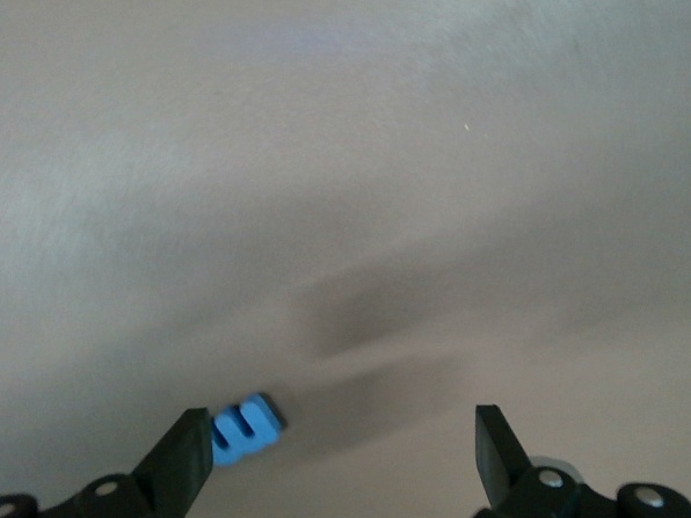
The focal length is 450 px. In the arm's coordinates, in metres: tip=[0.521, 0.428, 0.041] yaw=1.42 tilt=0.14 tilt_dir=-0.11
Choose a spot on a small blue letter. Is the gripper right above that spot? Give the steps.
Small blue letter: at (246, 428)
Spot straight below the gripper: (348, 354)
Error right in the image: about -0.048 m
Error up in the image: about -0.036 m
Image right, in the arm's axes = (cos(yaw), sin(yaw)) = (cos(1.42), sin(1.42)) = (0.150, 0.989)
Image up, in the arm's axes = (-sin(yaw), cos(yaw)) = (-0.989, 0.150)
Move = error right * image right + error up * image up = -0.048 * (0.150, 0.989) + (-0.036) * (-0.989, 0.150) = (0.028, -0.053) m
Target = tip + move = (0.521, 0.428) + (0.028, -0.053) = (0.549, 0.375) m
Distance to move = sqrt(0.028^2 + (-0.053)^2) = 0.060 m
Lined up (within 0.02 m)? 0.060 >= 0.02, so no
